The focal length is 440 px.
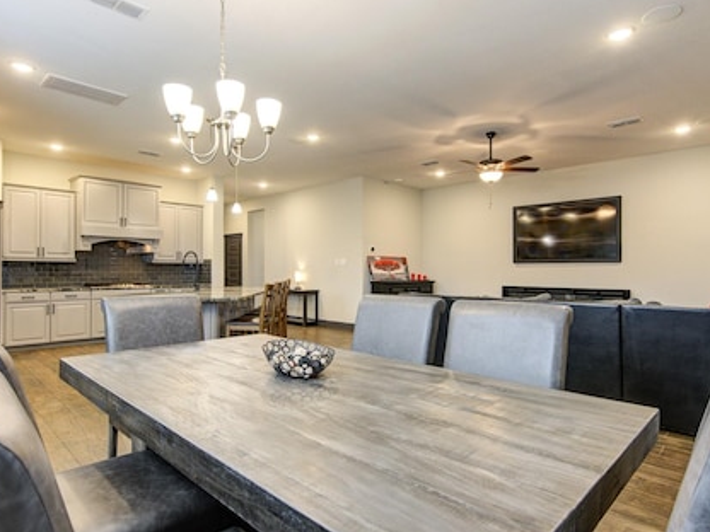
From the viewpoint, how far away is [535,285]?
7.26 meters

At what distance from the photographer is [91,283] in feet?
22.1

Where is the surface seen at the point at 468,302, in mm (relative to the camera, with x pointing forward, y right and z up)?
(1997, 512, -166)

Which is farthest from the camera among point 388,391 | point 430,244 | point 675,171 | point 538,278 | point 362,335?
point 430,244

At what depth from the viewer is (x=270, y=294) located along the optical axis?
16.0 ft

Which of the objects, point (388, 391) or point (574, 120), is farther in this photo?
point (574, 120)

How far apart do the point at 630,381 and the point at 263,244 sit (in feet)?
25.0

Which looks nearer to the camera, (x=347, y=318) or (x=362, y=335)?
(x=362, y=335)

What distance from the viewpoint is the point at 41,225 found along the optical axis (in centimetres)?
609

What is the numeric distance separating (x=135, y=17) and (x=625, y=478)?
344cm

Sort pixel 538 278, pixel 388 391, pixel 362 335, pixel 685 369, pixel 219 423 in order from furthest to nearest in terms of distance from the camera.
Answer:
pixel 538 278 > pixel 685 369 > pixel 362 335 > pixel 388 391 > pixel 219 423

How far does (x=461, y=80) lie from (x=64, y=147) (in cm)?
516

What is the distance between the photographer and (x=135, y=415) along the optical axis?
126 centimetres

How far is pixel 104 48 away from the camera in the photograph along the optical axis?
10.6 feet

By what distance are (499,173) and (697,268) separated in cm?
308

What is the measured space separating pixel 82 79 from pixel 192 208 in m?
3.91

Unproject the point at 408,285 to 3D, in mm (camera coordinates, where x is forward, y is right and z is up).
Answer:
(7939, 965, -355)

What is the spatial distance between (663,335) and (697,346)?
20 cm

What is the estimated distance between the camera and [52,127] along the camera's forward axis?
16.3 feet

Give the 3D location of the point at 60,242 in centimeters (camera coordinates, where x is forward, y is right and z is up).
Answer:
(623, -413, 32)

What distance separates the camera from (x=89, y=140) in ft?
18.0

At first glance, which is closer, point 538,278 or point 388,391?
point 388,391

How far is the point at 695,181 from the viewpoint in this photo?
5.84 metres
